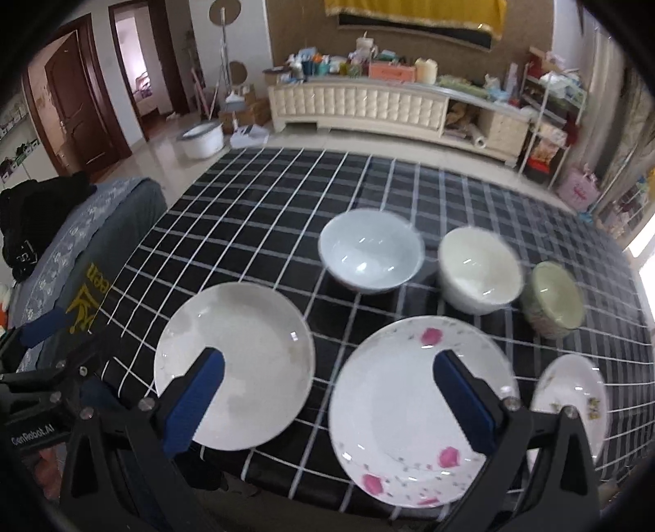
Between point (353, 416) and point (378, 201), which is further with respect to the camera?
point (378, 201)

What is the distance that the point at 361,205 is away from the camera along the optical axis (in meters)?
0.389

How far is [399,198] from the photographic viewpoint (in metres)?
0.396

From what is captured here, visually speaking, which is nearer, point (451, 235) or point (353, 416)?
point (353, 416)

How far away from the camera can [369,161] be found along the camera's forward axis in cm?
46.9

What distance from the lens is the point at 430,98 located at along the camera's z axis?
111.7cm

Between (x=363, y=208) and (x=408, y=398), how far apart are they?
0.932ft

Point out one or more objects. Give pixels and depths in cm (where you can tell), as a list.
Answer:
- cream bowl (479, 268): 28.6 cm
- cream cabinet (369, 107): 128.5 cm
- green patterned bowl (555, 299)
- pink-flowered plate (418, 401): 21.6 cm
- white bucket (203, 141): 130.2 cm
- pale blue bowl (371, 250): 30.4 cm

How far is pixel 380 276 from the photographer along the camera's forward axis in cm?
29.1

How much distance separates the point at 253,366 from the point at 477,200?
0.458 m

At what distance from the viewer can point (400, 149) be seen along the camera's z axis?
1344 millimetres

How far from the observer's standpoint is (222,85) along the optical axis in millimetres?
1463

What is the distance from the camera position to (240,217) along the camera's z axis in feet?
1.276

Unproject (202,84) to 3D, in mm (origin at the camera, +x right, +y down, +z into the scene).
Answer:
(-1036, -1600, 1419)

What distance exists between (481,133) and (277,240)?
170.7 cm

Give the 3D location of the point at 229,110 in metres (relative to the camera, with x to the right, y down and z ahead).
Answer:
(-0.635, -1.086, 1.268)

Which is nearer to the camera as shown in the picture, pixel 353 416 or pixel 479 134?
pixel 353 416

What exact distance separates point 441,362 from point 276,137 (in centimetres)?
178.2
